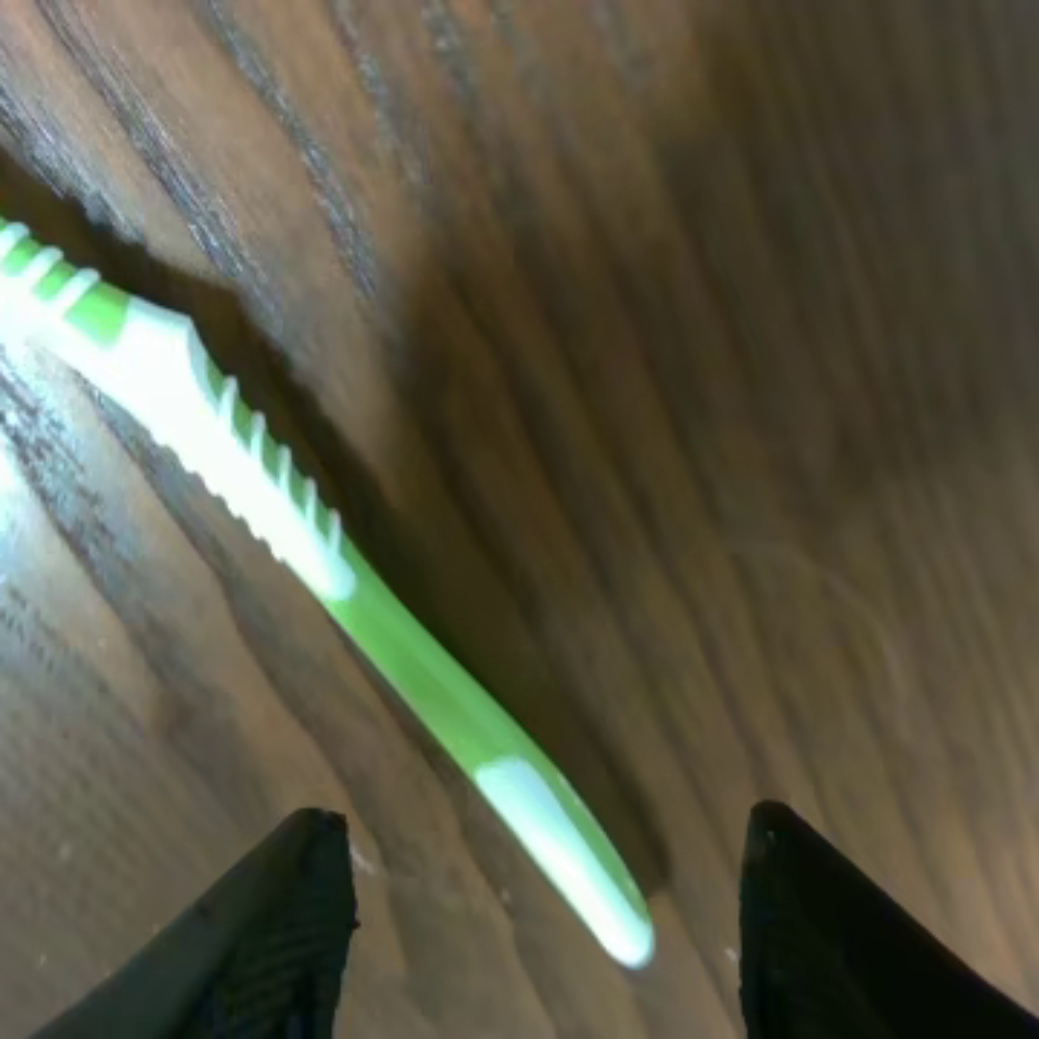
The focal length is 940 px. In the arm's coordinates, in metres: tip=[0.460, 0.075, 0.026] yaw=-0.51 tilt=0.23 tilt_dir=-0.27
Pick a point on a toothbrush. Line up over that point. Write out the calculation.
Toothbrush: at (119, 336)
Going straight down, the gripper lands at: (461, 688)
Offset right in the image ≈ -0.035 m
Offset up in the image ≈ 0.047 m
Image right, in the arm's axes = (cos(yaw), sin(yaw)) = (cos(-0.51), sin(-0.51)) = (0.873, -0.488)
Image up, in the arm's axes = (-sin(yaw), cos(yaw)) = (0.488, 0.873)
Move = offset right × image right + offset up × image up = -0.035 × (0.873, -0.488) + 0.047 × (0.488, 0.873) = (-0.008, 0.058) m
Target = tip + move = (0.460, 0.075) + (-0.008, 0.058) = (0.452, 0.133) m
Distance to move = √((-0.008)² + 0.058²) = 0.059 m
Lined up before moving (within 0.02 m)? 0.059 ≥ 0.02, so no
